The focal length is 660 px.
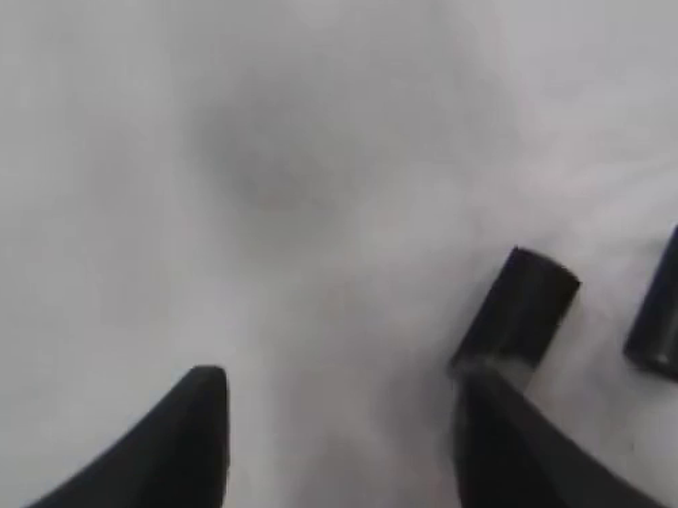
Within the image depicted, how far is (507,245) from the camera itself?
0.578 ft

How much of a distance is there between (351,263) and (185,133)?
62 mm

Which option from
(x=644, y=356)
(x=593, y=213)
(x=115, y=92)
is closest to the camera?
(x=644, y=356)

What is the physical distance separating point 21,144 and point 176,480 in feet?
0.475

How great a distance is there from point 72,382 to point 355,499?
8.2 cm

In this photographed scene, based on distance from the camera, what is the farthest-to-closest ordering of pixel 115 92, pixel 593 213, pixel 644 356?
pixel 115 92
pixel 593 213
pixel 644 356

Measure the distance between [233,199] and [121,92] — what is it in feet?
0.159

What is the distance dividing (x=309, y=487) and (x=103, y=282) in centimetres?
7.9

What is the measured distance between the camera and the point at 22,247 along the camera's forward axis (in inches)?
7.52

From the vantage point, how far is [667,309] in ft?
0.505

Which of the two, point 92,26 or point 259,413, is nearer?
point 259,413

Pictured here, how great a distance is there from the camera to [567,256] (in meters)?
0.174

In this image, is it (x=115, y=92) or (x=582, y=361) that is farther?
(x=115, y=92)

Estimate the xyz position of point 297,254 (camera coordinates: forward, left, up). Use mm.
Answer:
(182, 11, 0)

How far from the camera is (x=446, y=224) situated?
17.9cm

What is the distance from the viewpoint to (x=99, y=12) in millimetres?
201

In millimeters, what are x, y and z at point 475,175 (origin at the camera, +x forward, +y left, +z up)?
(180, -37, 22)

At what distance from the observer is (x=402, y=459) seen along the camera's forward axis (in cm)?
17.0

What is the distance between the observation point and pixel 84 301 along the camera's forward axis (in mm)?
186

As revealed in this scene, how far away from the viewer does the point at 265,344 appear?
17.9cm

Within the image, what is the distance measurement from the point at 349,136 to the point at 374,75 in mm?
20

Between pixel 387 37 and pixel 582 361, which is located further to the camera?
pixel 387 37

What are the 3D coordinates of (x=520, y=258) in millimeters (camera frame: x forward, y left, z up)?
(162, -44, -1)
